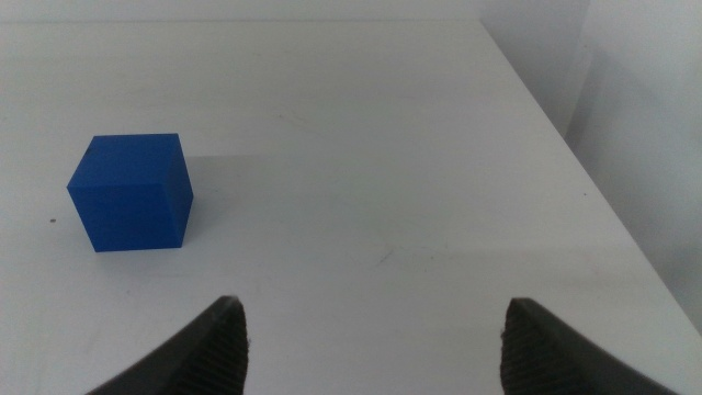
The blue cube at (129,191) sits 0.205 metres from the gripper's fingertips.
